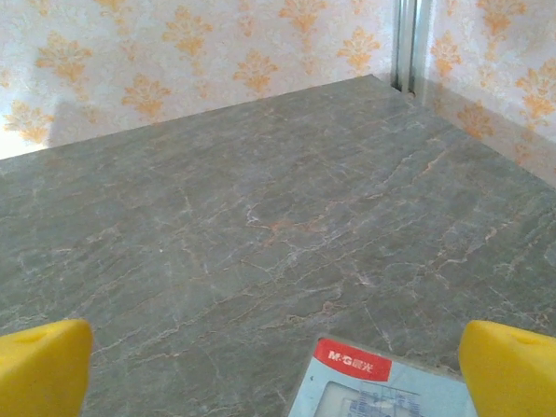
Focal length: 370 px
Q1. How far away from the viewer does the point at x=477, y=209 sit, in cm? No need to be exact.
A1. Around 27cm.

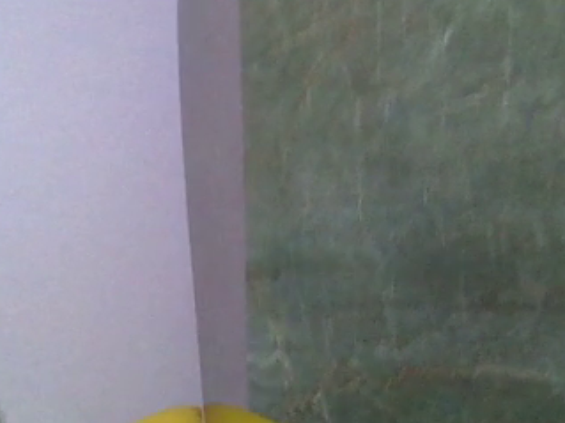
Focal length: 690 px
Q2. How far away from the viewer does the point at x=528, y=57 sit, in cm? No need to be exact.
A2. Around 17cm.

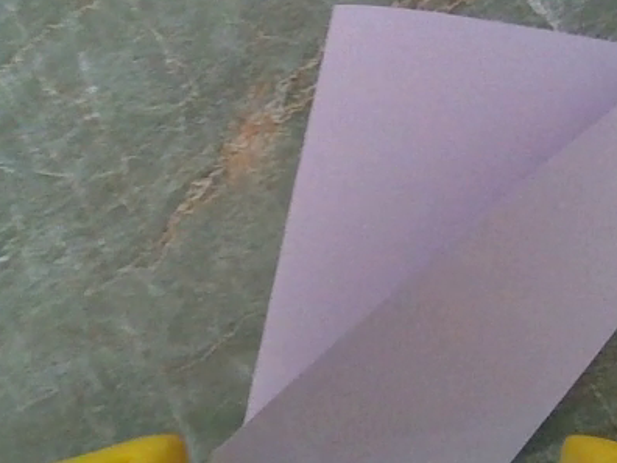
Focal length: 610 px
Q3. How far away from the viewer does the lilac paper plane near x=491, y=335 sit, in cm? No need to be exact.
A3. Around 9cm.

